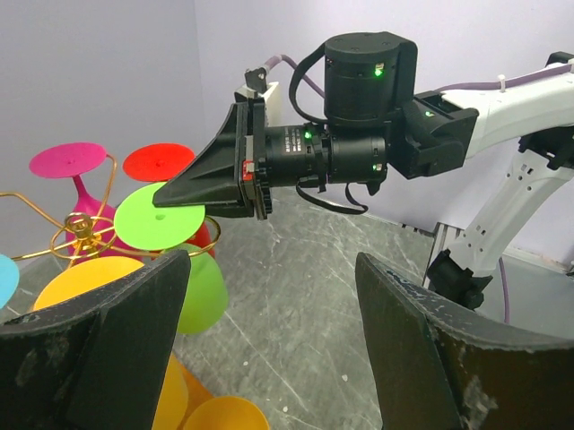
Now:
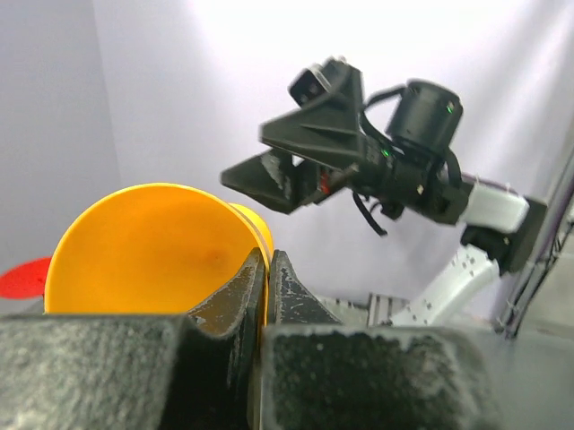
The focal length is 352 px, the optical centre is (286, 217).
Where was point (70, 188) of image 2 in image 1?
[159, 91]
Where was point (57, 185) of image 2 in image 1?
[148, 87]
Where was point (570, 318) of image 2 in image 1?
out of view
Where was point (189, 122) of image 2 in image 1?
[276, 27]
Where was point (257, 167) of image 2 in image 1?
moved
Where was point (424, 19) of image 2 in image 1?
out of view
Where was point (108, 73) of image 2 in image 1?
out of view
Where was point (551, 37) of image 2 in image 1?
out of view
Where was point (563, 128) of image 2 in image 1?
out of view
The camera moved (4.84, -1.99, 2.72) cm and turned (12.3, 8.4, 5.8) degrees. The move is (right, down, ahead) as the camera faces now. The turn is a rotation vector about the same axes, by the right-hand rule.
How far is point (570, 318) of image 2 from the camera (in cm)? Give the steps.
In image 1: out of view, so can't triangulate
Depth by eye ≈ 75.2 cm
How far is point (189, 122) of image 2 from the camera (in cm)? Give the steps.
In image 1: (276, 27)
Lens distortion: small
With the camera's turn undone = (276, 27) rotated by (-12.3, -8.4, -5.8) degrees = (212, 118)
Parallax in x = 212 - 189 = 23 px
Pixels from centre = 212 - 286 = -74 px
Depth = (focal length · move right - pixels from centre · move ahead) / parallax = (352 · 4.84 - (-74) · 2.72) / 23 = (1703.68 - (-201.28)) / 23 = 1904.96 / 23 = 82.8 cm
